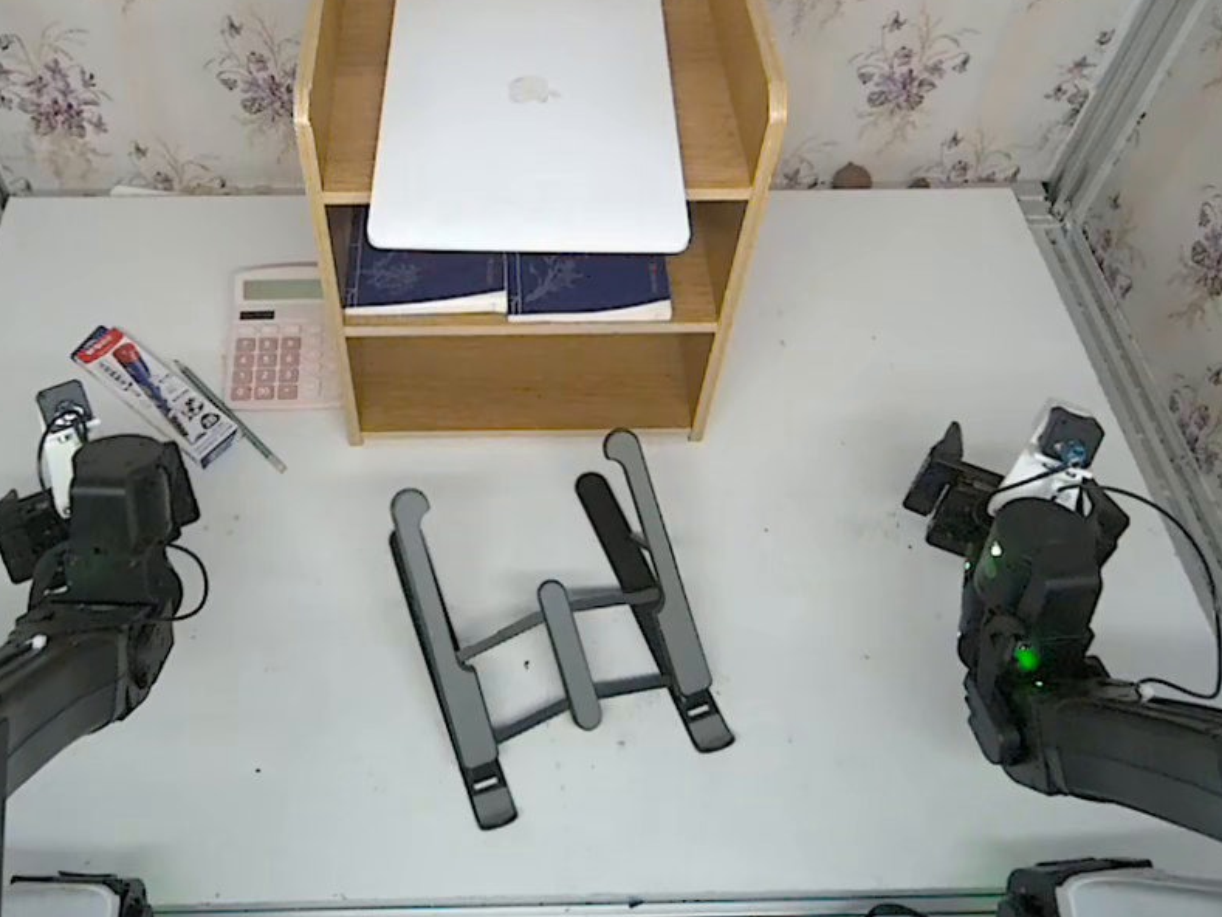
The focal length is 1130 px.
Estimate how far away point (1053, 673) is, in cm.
70.5
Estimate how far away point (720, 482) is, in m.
1.029
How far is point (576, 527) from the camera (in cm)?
98.0
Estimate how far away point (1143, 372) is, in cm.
115.0
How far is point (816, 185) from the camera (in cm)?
126.9
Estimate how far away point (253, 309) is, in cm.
110.6
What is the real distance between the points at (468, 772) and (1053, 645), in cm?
41.1
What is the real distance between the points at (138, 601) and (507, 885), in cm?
33.5
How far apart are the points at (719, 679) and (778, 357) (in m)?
0.334
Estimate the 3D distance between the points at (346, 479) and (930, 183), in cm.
72.7
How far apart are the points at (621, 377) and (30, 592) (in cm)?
55.2
